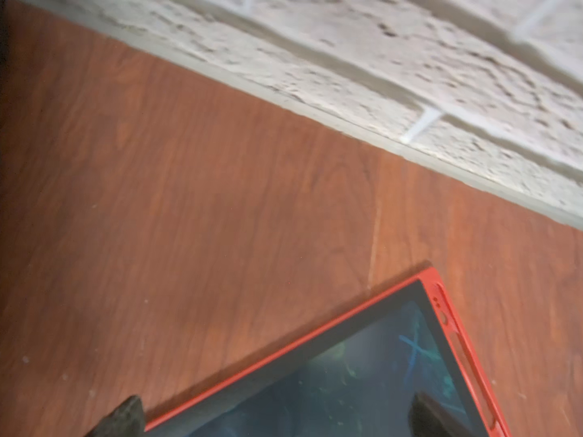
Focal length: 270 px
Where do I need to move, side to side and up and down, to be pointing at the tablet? Right 13 millimetres and down 50 millimetres
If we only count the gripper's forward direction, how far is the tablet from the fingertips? 26 millimetres
